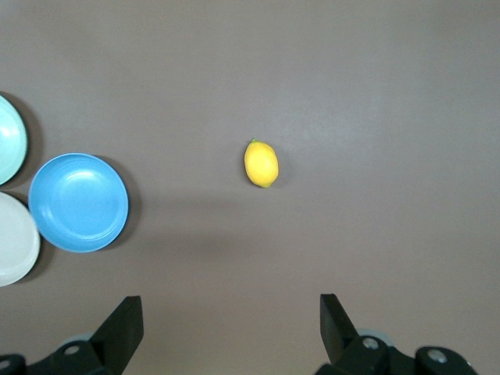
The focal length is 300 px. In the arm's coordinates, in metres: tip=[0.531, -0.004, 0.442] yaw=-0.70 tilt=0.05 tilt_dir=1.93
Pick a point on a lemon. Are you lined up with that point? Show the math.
Lemon: at (261, 160)
Going straight down, the gripper lands at: (254, 198)
Gap right in the image ≈ 0.016 m
Gap up in the image ≈ 0.075 m
Image right, in the arm's axes = (cos(yaw), sin(yaw)) = (cos(-0.70), sin(-0.70)) = (0.765, -0.644)
Image up, in the arm's axes = (-sin(yaw), cos(yaw)) = (0.644, 0.765)
Move = gap right × image right + gap up × image up = 0.016 × (0.765, -0.644) + 0.075 × (0.644, 0.765) = (0.061, 0.047) m
Target = tip + move = (0.531, -0.004) + (0.061, 0.047) = (0.592, 0.043) m
Distance to move = √(0.061² + 0.047²) = 0.077 m
Lined up (within 0.02 m)? 0.077 ≥ 0.02, so no
